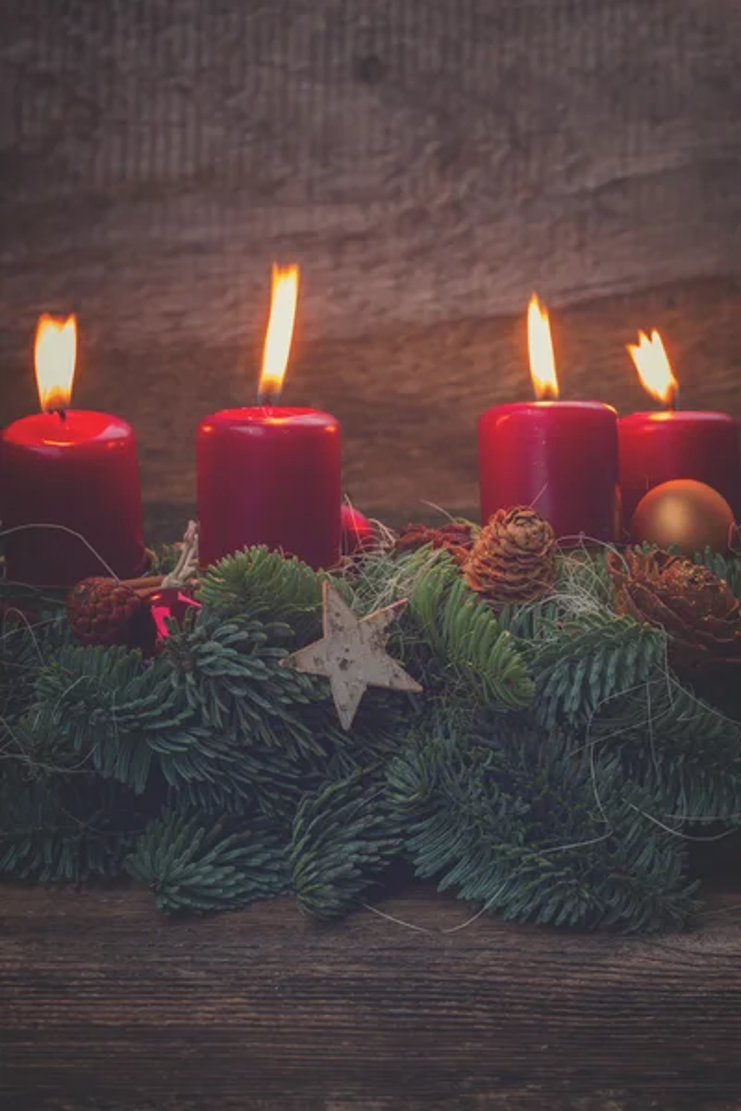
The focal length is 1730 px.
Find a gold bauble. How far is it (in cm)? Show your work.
Location: (684, 517)
Endpoints: (634, 515), (732, 521)
Apparent size = sqrt((732 - 634)^2 + (521 - 515)^2) = 98 px
Physical size: about 4.4 cm
Depth = focal length * physical size / apparent size = 1730 * 4.4 / 98 = 77.7 cm
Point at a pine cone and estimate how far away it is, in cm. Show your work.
Location: (514, 558)
Endpoints: (491, 602), (534, 510)
Apparent size = sqrt((534 - 491)^2 + (602 - 510)^2) = 102 px
Physical size: about 4.2 cm
Depth = focal length * physical size / apparent size = 1730 * 4.2 / 102 = 71.2 cm
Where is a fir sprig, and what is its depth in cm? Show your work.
Location: (208, 861)
Endpoints: (126, 860), (284, 863)
Apparent size = sqrt((284 - 126)^2 + (863 - 860)^2) = 158 px
Physical size: about 5.9 cm
Depth = focal length * physical size / apparent size = 1730 * 5.9 / 158 = 64.6 cm
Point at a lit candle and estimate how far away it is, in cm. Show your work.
Location: (273, 463)
Endpoints: (269, 545), (276, 267)
Apparent size = sqrt((276 - 269)^2 + (545 - 267)^2) = 278 px
Physical size: about 11.8 cm
Depth = focal length * physical size / apparent size = 1730 * 11.8 / 278 = 73.4 cm
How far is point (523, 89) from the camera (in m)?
0.992
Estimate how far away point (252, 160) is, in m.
1.005
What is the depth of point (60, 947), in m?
0.615
